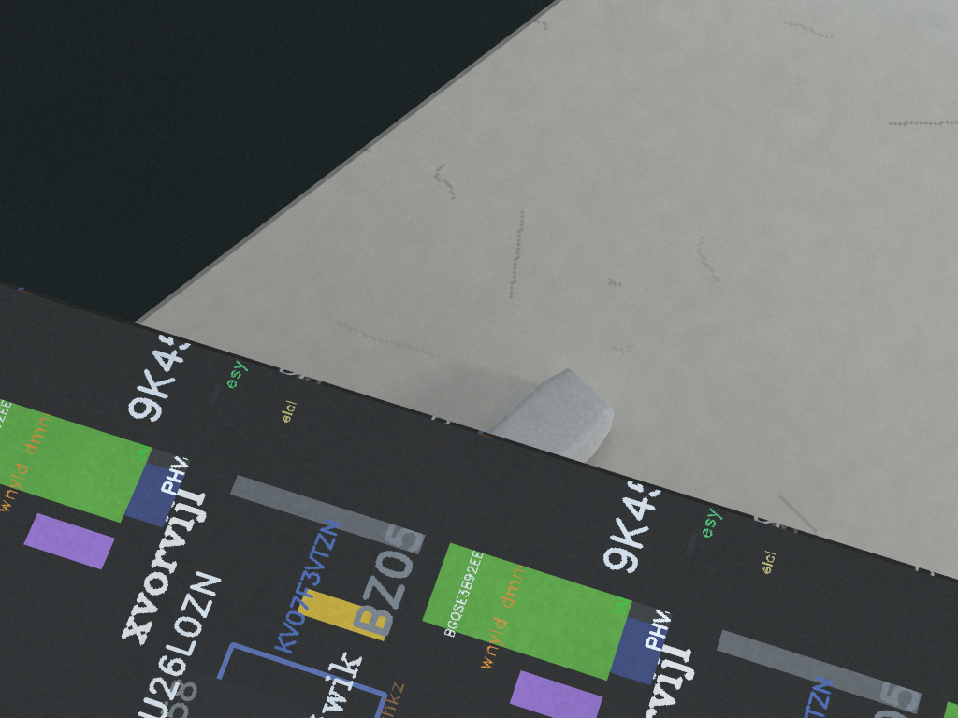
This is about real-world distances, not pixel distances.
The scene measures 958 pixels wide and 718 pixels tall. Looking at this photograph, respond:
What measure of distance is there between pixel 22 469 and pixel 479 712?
6.1 cm

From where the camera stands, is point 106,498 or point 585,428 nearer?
point 106,498

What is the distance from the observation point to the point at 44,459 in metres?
0.25

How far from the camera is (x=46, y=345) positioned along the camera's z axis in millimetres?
260

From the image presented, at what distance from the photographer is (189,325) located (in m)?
0.44

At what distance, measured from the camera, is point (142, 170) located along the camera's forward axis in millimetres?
867

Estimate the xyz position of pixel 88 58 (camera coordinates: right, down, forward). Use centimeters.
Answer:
(-14.0, -10.8, 78.0)

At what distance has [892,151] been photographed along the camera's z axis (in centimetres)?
46.2

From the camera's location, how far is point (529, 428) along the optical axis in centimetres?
42.0

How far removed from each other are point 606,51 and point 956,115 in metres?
0.08

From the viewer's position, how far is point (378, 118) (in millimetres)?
987

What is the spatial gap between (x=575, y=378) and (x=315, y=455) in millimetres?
175

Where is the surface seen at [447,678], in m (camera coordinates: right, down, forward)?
(-0.004, 0.036, 0.244)

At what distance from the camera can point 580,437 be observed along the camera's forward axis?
1.376 ft

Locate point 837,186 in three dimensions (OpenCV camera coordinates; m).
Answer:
(0.076, -0.036, 0.458)

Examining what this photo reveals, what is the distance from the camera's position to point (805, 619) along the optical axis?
0.25 metres

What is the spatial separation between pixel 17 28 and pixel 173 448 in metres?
0.51

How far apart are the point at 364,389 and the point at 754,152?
99mm

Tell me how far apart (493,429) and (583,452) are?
0.02 metres

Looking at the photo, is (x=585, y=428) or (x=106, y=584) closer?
(x=106, y=584)

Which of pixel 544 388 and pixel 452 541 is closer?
pixel 452 541
